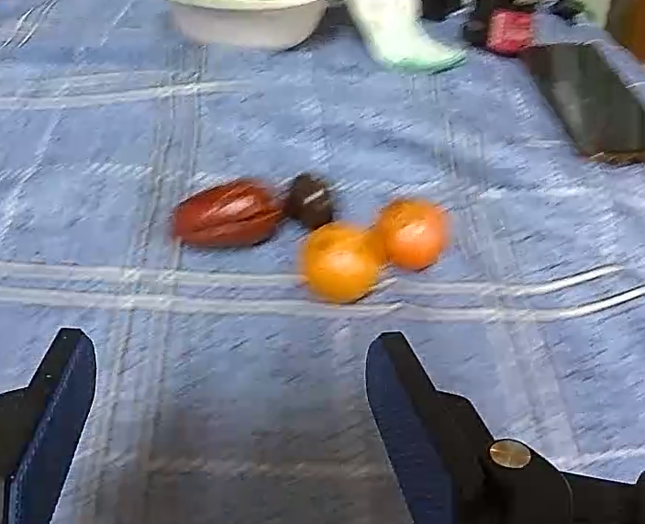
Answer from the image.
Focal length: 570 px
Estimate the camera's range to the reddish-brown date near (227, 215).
23.9 centimeters

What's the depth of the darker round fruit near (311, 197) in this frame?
25.5 centimeters

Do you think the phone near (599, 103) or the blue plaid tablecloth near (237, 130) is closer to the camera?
the blue plaid tablecloth

